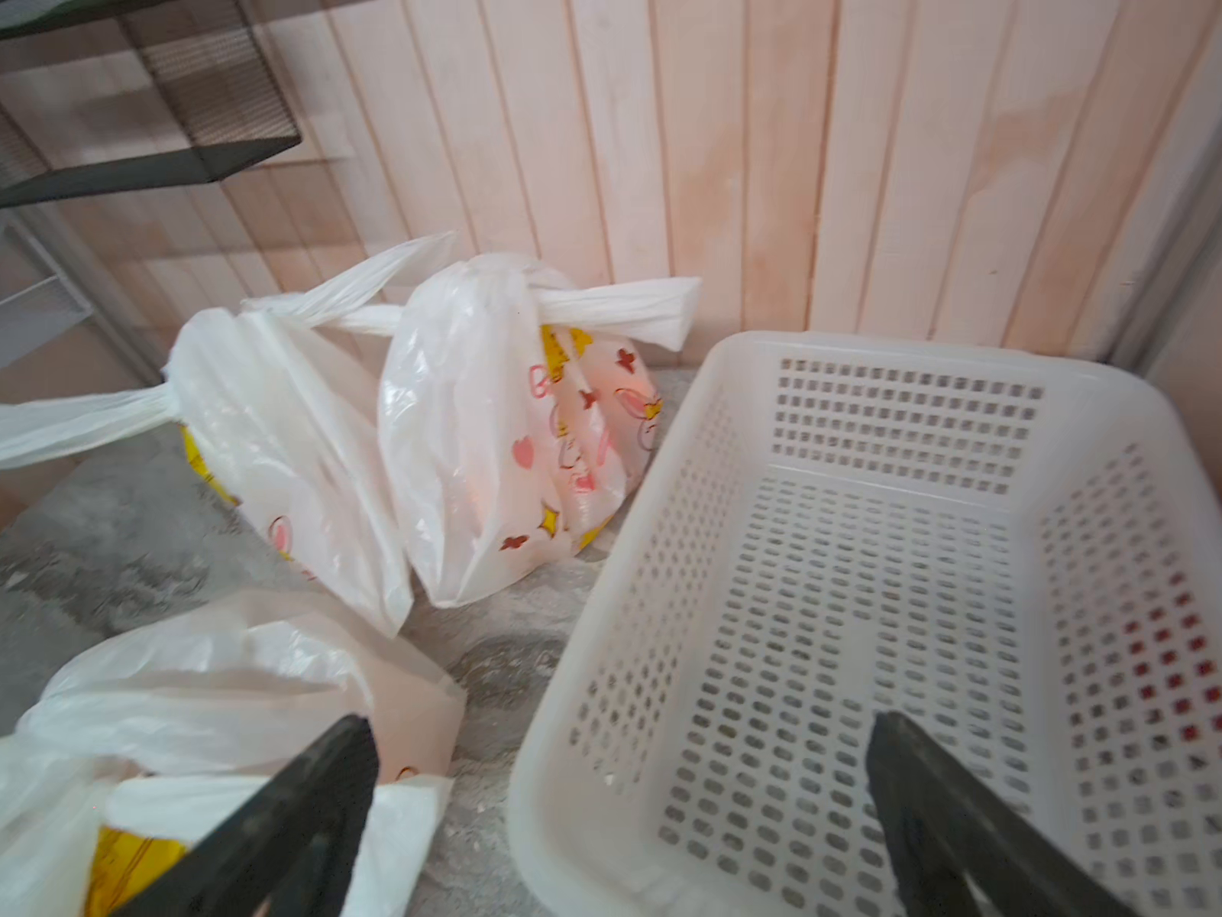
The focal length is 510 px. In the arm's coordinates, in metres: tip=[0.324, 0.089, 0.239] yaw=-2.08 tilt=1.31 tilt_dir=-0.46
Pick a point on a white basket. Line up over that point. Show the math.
White basket: pixel (922, 529)
Going straight down, the gripper lands: below the picture
Gap right in the picture ≈ 0.179 m
Gap up in the picture ≈ 0.207 m
Picture right, in the arm's axes = (cos(yaw), sin(yaw)) = (cos(-2.08), sin(-2.08)) = (-0.487, -0.873)
Picture up, in the arm's axes = (-sin(yaw), cos(yaw)) = (0.873, -0.487)
Move = gap right · picture right + gap up · picture up = 0.179 · (-0.487, -0.873) + 0.207 · (0.873, -0.487) = (0.094, -0.257) m
New position = tip + move = (0.324, 0.089) + (0.094, -0.257) = (0.418, -0.168) m
Distance to move = √(0.094² + (-0.257)²) = 0.274 m
Lined up to begin with (within 0.02 m)? 0.274 ≥ 0.02, so no
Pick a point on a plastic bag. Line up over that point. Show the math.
Plastic bag: pixel (209, 692)
Going straight down, the gripper lands: below the picture
Gap right in the picture ≈ -0.226 m
Gap up in the picture ≈ 0.074 m
Picture right, in the arm's axes = (cos(yaw), sin(yaw)) = (cos(-2.08), sin(-2.08)) = (-0.487, -0.873)
Picture up, in the arm's axes = (-sin(yaw), cos(yaw)) = (0.873, -0.487)
Move = gap right · picture right + gap up · picture up = -0.226 · (-0.487, -0.873) + 0.074 · (0.873, -0.487) = (0.175, 0.161) m
New position = tip + move = (0.324, 0.089) + (0.175, 0.161) = (0.499, 0.250) m
Distance to move = √(0.175² + 0.161²) = 0.238 m
Lined up to begin with (within 0.02 m)? 0.238 ≥ 0.02, so no
